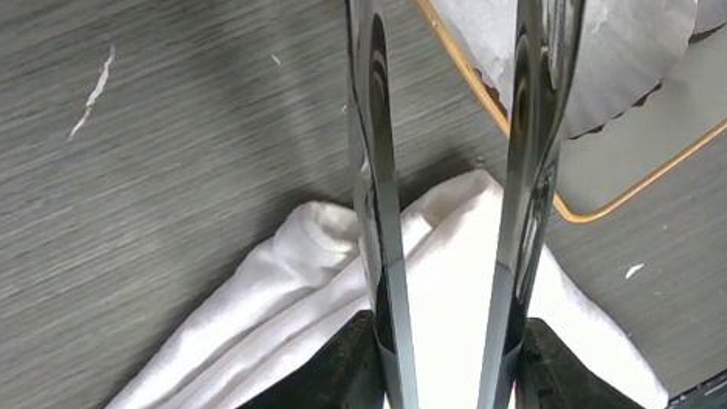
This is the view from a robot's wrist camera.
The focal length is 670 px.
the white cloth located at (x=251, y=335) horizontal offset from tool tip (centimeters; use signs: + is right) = -6.3
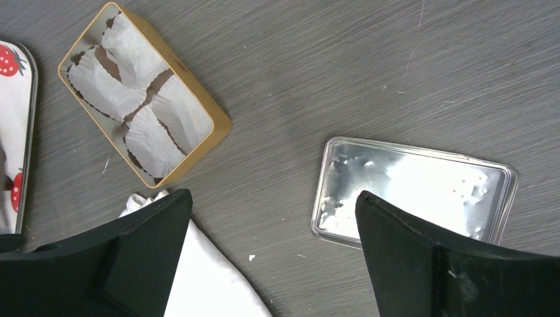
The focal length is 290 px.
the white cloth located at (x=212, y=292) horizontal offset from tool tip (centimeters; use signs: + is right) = -7.8
